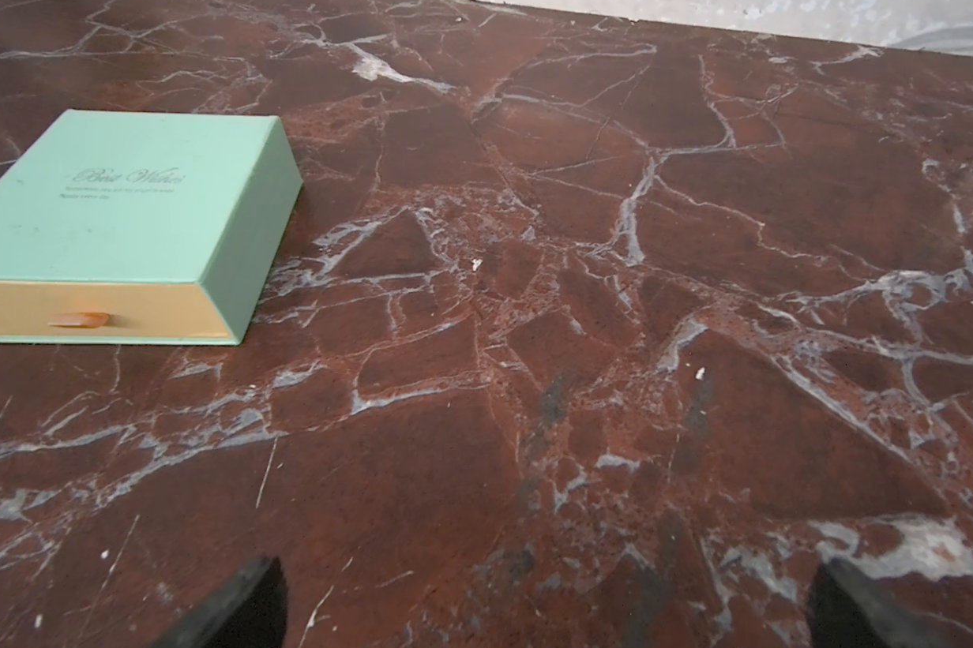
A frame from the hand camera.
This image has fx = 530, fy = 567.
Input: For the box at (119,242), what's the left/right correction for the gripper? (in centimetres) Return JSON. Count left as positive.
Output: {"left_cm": 14.8}
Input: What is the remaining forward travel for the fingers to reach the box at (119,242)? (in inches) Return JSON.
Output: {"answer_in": 4.2}
